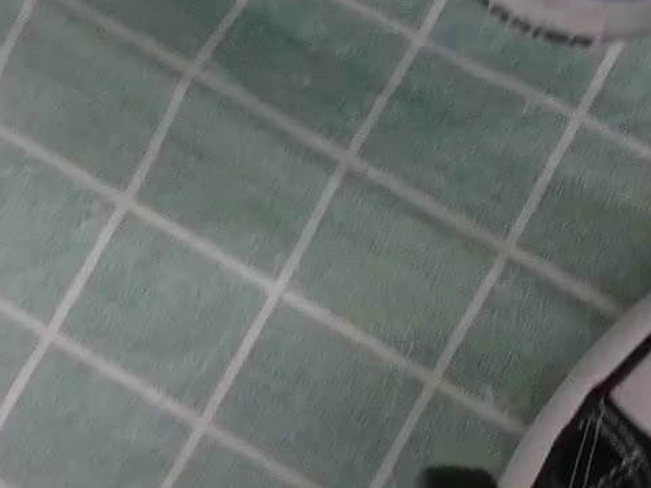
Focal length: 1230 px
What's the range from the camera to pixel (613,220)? Its depth is about 32 cm.
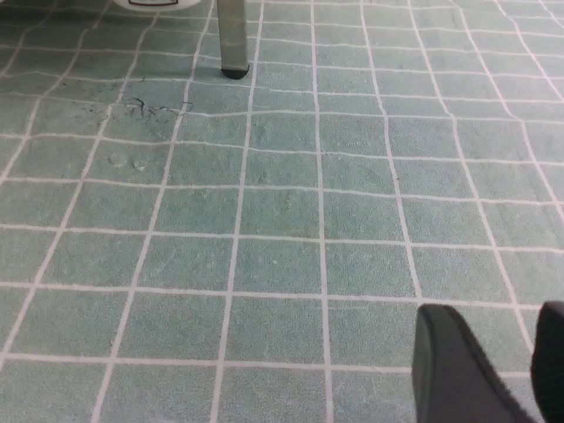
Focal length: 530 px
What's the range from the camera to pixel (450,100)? Its depth is about 42 cm.
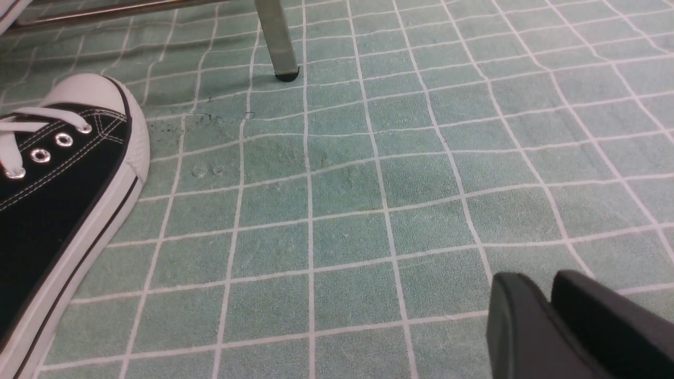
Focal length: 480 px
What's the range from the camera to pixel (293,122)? Its depth is about 39 cm.
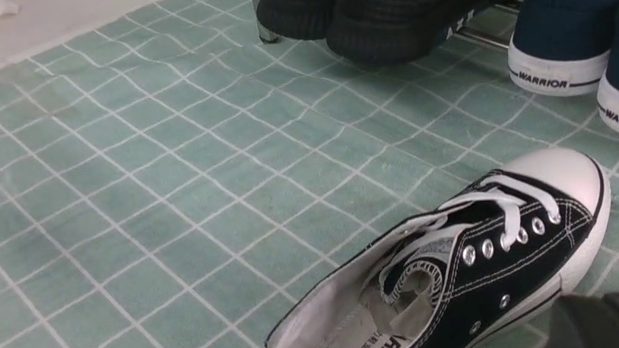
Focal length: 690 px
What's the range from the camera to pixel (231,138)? Its depth is about 57 cm.
